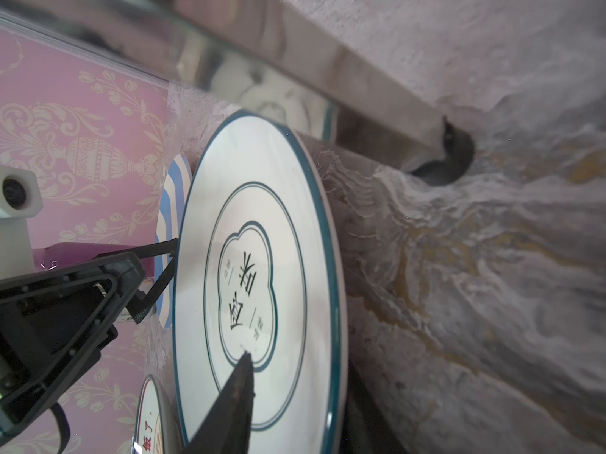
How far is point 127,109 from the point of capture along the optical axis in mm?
521

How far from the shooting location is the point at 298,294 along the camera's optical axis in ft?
0.381

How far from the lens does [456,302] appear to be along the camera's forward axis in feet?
0.236

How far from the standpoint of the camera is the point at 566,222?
5.7cm

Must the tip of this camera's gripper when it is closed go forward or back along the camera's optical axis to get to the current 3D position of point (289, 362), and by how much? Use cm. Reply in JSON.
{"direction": "forward", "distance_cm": 2.4}

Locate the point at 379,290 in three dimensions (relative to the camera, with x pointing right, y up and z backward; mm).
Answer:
(26, -21, -91)

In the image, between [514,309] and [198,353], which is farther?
[198,353]

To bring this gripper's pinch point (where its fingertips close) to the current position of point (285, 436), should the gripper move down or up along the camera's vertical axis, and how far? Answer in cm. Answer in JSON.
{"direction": "down", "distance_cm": 3.6}

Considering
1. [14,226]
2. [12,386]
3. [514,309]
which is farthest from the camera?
[14,226]

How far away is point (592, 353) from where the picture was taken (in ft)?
0.174

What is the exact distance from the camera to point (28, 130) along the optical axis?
42.6cm

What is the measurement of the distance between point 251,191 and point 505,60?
0.387 ft

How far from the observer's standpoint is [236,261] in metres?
0.169

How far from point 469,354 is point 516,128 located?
0.178ft

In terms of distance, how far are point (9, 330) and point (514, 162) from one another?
20.5cm

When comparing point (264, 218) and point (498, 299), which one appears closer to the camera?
point (498, 299)

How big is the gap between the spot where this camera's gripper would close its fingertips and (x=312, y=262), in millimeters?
37

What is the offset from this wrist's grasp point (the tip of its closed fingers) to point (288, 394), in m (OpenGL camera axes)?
(-0.001, -0.022, -0.021)

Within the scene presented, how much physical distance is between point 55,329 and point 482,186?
0.202 m

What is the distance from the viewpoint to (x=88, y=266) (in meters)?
0.127

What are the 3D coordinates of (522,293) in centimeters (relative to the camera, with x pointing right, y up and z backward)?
(5.0, -1.4, -6.2)

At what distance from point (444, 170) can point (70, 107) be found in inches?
25.77

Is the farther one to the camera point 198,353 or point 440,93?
point 198,353

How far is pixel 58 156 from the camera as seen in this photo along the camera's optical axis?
1.480ft

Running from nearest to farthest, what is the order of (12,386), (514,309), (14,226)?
(514,309) < (12,386) < (14,226)

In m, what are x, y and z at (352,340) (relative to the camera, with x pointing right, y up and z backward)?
(0.018, -0.040, -0.098)

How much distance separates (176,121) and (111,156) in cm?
21.1
